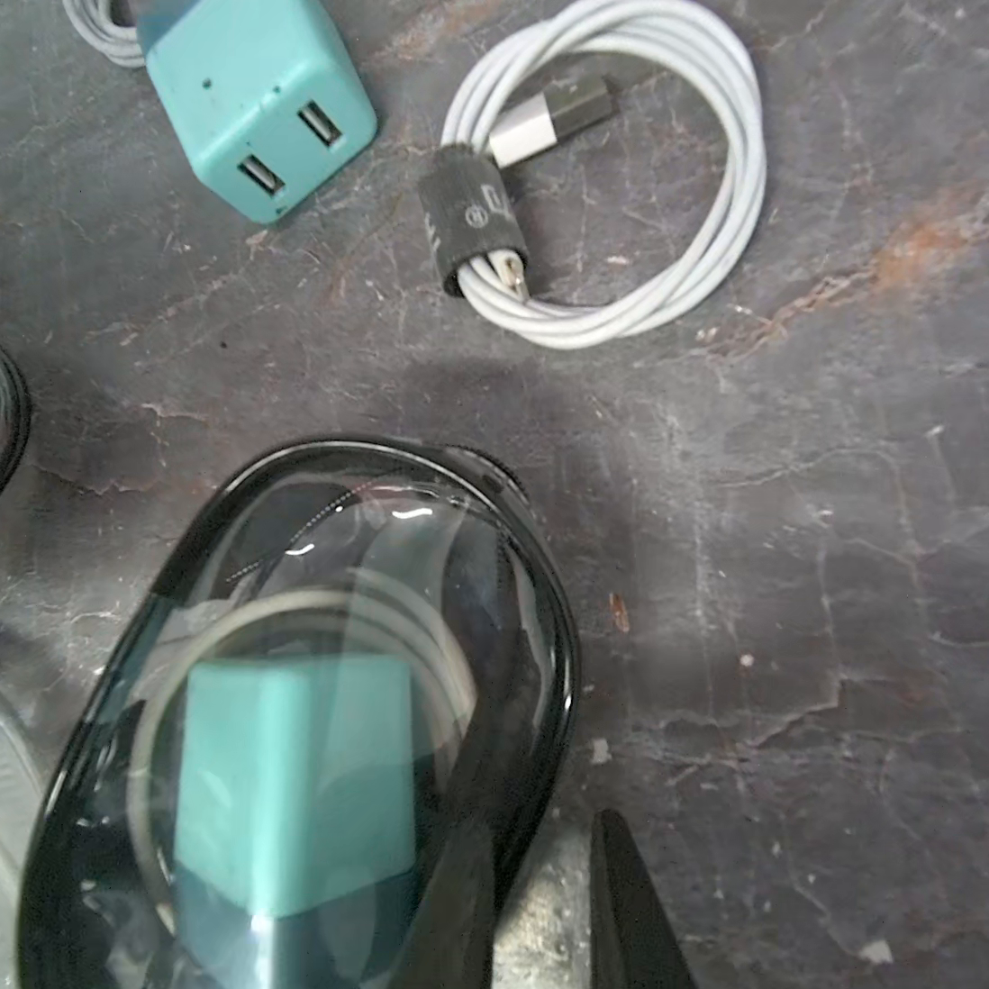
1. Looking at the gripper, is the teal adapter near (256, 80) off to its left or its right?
I'm going with left.
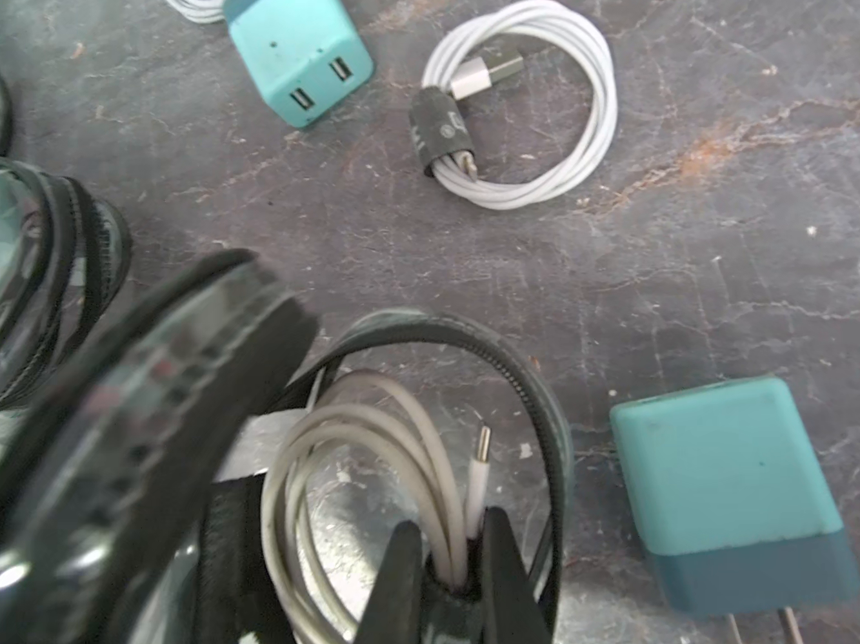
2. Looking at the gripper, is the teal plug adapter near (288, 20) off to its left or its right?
I'm going with left.
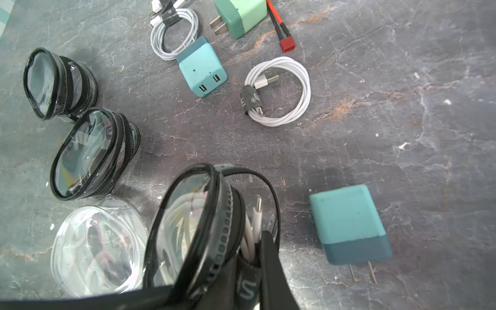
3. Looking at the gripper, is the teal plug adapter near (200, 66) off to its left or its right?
I'm going with left.
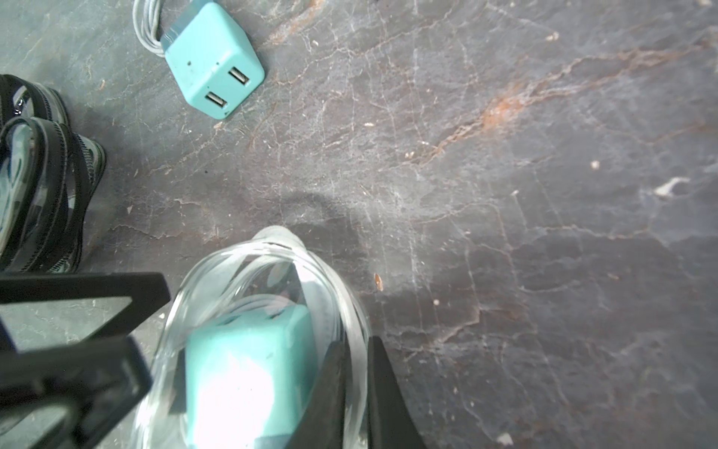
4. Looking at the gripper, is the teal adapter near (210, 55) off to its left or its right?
I'm going with left.
